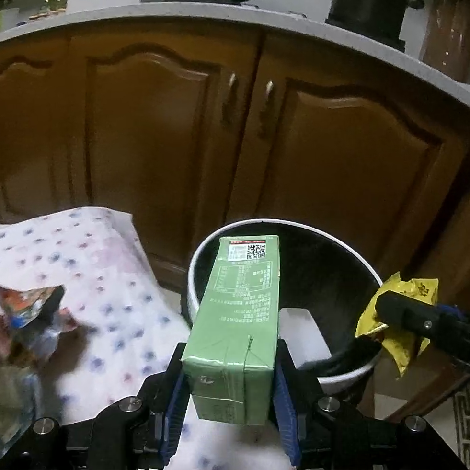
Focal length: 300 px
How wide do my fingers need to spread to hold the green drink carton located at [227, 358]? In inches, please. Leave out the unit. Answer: 1.2
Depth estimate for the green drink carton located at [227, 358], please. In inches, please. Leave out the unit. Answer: 3.9
